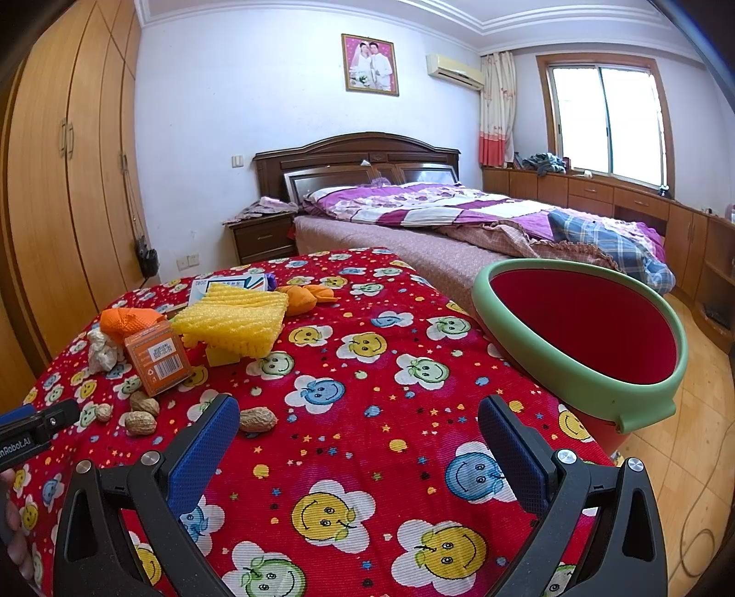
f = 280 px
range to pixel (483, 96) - 2447 millimeters.
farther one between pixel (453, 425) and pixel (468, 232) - Pixel (468, 232).
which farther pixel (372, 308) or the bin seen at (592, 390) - Pixel (372, 308).
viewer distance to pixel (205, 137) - 1532 millimeters.
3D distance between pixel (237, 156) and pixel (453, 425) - 2212 millimeters.
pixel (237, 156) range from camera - 1717 millimeters.
